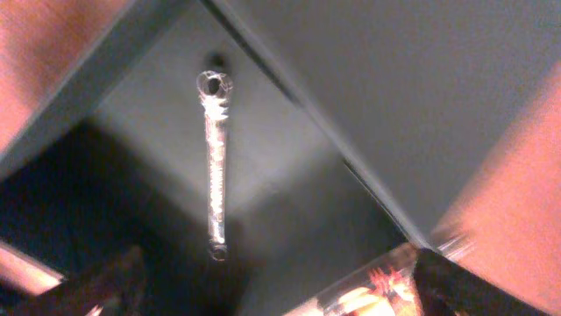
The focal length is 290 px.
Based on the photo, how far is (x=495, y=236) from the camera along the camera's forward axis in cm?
27.6

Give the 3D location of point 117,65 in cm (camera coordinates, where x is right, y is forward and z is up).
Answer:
(-10.2, 17.9, 5.8)

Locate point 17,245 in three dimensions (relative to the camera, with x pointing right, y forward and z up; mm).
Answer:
(-149, 162, -51)

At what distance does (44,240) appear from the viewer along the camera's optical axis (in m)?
0.175

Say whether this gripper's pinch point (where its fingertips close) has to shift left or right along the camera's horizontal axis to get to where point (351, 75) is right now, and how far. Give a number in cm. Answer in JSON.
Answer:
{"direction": "right", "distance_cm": 3.6}

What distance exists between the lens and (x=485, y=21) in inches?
7.26

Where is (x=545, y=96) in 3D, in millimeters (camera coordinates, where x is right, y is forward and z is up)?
(206, 217, 46)

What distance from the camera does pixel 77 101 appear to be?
16.4 cm

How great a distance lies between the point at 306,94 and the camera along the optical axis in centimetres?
13.2

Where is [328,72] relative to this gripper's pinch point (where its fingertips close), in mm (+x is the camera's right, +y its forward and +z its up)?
(24, 40, 75)

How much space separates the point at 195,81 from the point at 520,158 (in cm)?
27.4

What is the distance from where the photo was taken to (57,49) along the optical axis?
0.193 metres

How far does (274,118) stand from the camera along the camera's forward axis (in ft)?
0.712

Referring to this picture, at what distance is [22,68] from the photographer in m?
0.197

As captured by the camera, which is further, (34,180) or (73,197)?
(73,197)

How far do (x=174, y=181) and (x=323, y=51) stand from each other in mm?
165

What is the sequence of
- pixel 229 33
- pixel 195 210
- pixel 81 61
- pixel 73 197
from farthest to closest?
pixel 195 210
pixel 73 197
pixel 229 33
pixel 81 61

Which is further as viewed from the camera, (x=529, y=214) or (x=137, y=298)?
(x=529, y=214)

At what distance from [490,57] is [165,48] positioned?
0.218m

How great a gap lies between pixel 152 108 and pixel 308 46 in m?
0.135

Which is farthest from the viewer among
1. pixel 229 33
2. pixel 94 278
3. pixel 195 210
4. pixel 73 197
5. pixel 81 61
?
pixel 195 210

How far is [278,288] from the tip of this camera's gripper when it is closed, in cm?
15.4

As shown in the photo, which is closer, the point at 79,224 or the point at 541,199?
the point at 79,224

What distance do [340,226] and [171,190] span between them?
146mm

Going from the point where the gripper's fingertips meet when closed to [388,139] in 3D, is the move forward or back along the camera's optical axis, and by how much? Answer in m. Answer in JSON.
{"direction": "forward", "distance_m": 0.059}

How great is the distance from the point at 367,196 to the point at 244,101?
12.9cm

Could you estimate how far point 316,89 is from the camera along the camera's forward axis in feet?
0.437
